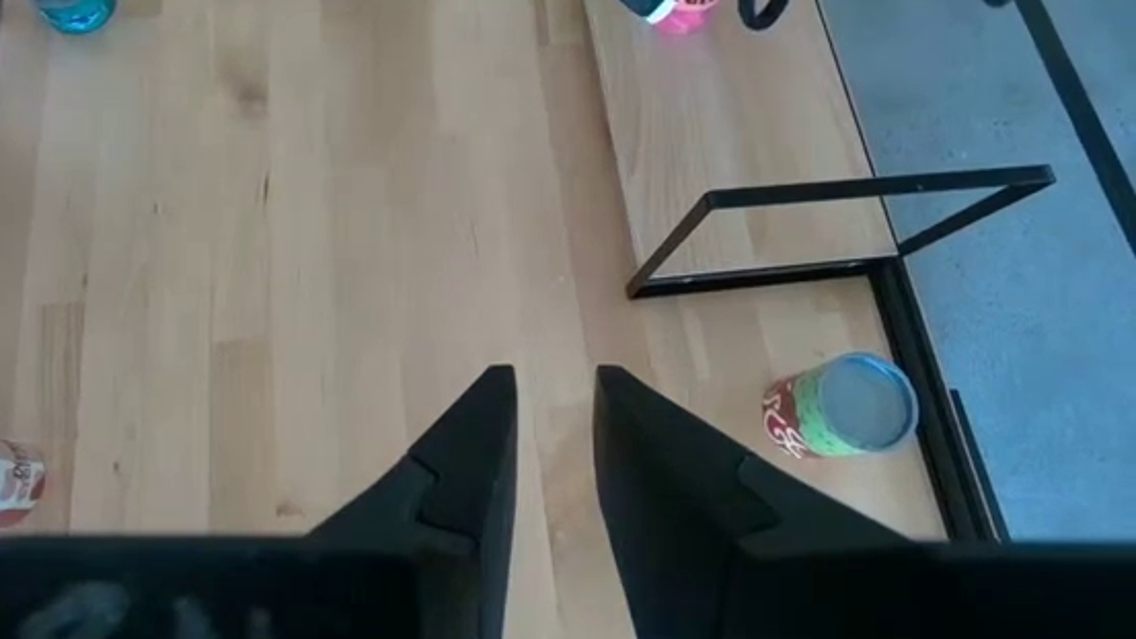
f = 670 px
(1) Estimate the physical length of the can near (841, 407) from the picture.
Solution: approx. 0.101 m
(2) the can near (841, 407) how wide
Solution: approx. 0.062 m
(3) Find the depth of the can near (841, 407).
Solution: approx. 0.425 m
